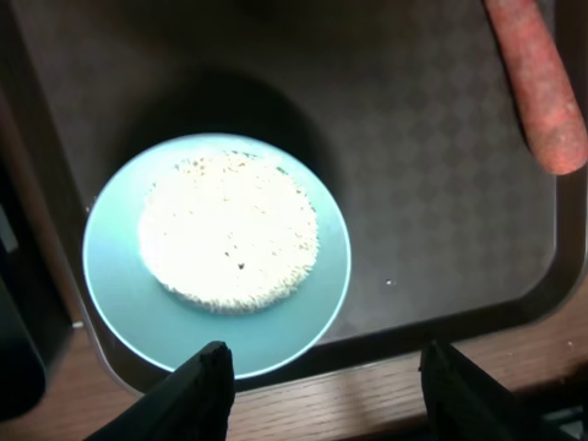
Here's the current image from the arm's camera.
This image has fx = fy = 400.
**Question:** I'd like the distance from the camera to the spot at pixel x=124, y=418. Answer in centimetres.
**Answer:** 6.3 cm.

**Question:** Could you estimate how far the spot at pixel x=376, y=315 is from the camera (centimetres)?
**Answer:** 24.9 cm.

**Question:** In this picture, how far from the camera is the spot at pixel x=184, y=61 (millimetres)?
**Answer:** 206 mm.

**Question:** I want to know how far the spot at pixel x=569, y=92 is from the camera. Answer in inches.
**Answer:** 7.7 in.

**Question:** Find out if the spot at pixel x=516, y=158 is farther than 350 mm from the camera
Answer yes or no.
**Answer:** No.

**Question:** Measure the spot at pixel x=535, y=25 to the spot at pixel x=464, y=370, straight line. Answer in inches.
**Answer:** 7.6 in.

